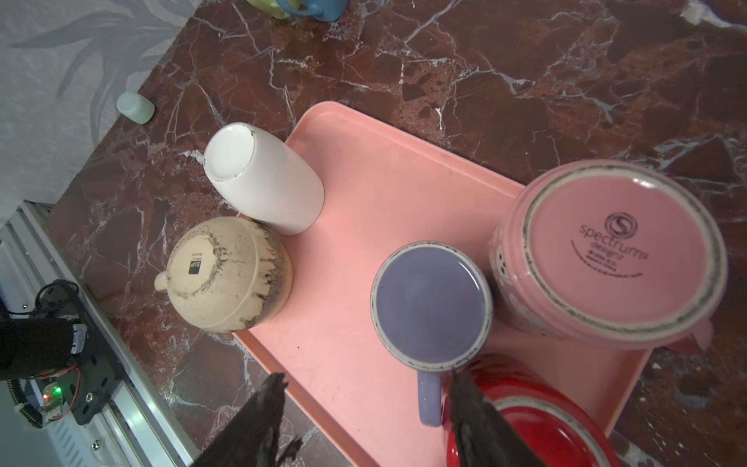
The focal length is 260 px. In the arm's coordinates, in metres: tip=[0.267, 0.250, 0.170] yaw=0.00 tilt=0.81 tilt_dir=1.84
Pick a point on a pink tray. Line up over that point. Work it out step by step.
Pink tray: at (364, 193)
Going straight down, the gripper lands at: (398, 360)
Gap right in the picture ~ -0.046 m
Gap up in the picture ~ 0.148 m
Picture right, in the arm's axes = (cos(yaw), sin(yaw)) = (cos(0.00), sin(0.00)) = (1.000, 0.000)
Picture up, in the arm's axes = (-sin(yaw), cos(yaw)) = (0.000, 1.000)
Move = gap right * picture right + gap up * picture up = -0.046 * (1.000, 0.000) + 0.148 * (0.000, 1.000) = (-0.046, 0.148) m
Goal = tip + move = (0.267, 0.250) + (-0.046, 0.148) = (0.221, 0.398) m
Length of the move = sqrt((-0.046)**2 + 0.148**2) = 0.155 m
Lined up to begin with (within 0.02 m)? 0.155 >= 0.02, so no
